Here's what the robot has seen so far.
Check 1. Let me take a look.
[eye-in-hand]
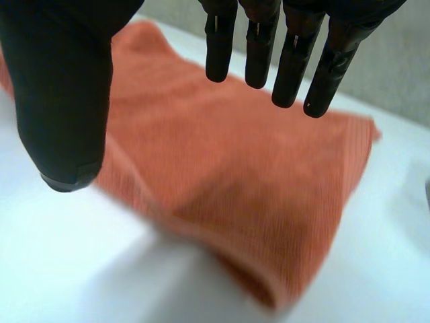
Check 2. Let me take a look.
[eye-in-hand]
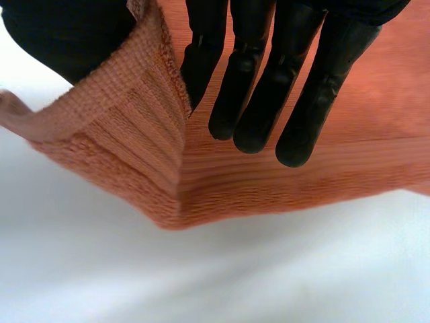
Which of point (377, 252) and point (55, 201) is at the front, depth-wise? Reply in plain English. Point (55, 201) is closer to the camera.
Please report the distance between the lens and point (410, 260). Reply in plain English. The depth is 22.2 cm.
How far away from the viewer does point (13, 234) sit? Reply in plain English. It's roughly 15.6 cm from the lens.
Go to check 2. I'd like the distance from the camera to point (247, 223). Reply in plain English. Approximately 19.1 cm.
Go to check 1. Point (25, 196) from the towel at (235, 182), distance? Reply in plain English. About 17.6 cm.
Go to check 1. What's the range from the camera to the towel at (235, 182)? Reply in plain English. 26.5 cm or so.
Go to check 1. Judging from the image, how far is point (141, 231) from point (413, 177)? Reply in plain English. They're about 37.9 cm apart.
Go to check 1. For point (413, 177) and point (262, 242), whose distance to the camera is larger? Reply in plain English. I think point (413, 177).
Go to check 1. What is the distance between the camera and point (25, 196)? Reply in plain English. Close to 19.3 cm.
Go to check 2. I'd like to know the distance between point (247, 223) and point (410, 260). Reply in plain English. I get 15.1 cm.
